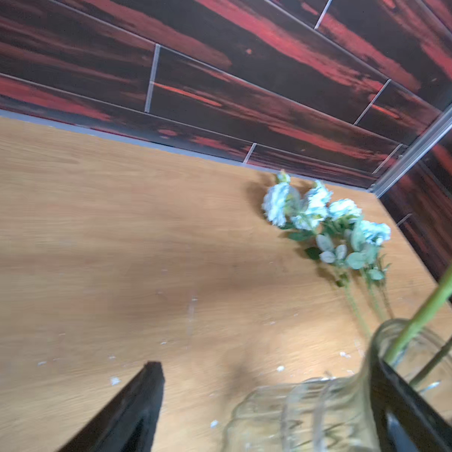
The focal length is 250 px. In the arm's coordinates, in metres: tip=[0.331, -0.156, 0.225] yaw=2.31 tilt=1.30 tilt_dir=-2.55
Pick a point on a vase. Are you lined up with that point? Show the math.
Vase: at (303, 426)
Where the gripper would land, going straight down: (151, 450)
Offset right in the picture ~ 0.074 m
Offset up in the picture ~ 0.003 m
Picture right, in the arm's axes = (cos(yaw), sin(yaw)) = (cos(2.31), sin(2.31)) = (-0.674, 0.739)
Picture up, in the arm's axes = (-sin(yaw), cos(yaw)) = (-0.739, -0.674)
Move = offset right * picture right + offset up * picture up = 0.074 * (-0.674, 0.739) + 0.003 * (-0.739, -0.674) = (-0.052, 0.053) m
Target = tip + move = (0.331, -0.156) + (-0.052, 0.053) = (0.279, -0.103) m
Distance to move = sqrt((-0.052)**2 + 0.053**2) = 0.074 m
Lined up (within 0.02 m)? 0.074 >= 0.02, so no
